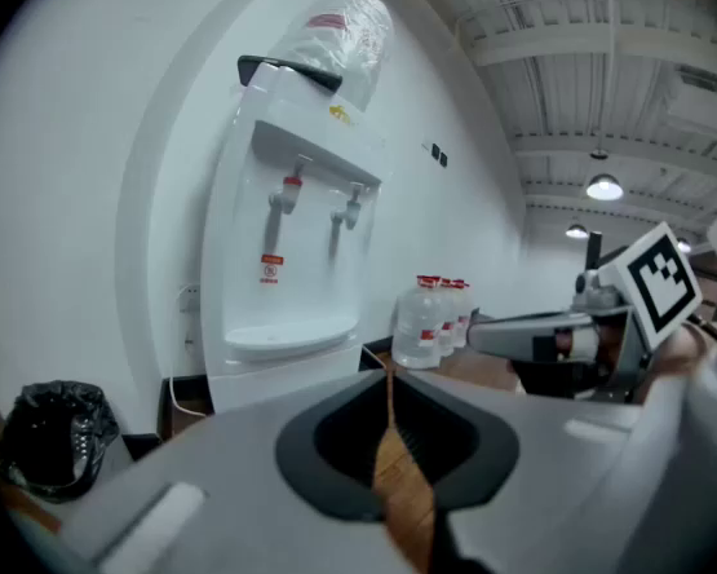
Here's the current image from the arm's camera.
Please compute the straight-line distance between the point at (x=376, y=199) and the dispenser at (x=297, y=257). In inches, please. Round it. 7 inches
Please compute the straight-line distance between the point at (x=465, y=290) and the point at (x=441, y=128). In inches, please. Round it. 48 inches
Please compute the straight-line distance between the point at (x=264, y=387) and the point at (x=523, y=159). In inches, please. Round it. 174 inches
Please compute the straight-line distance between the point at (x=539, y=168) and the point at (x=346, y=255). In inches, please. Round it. 178 inches
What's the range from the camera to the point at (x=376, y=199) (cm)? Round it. 35 centimetres
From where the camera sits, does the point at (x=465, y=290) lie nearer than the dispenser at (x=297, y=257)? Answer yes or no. no
